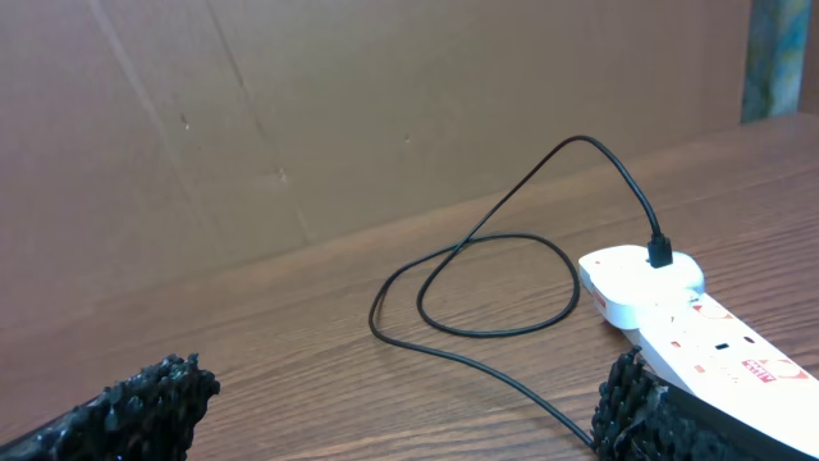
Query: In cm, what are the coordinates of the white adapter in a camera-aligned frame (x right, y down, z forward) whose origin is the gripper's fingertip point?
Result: (18.7, 4.2, 16.1)
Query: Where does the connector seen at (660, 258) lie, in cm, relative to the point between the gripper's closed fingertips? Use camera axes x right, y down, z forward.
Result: (18.2, -1.4, 19.9)
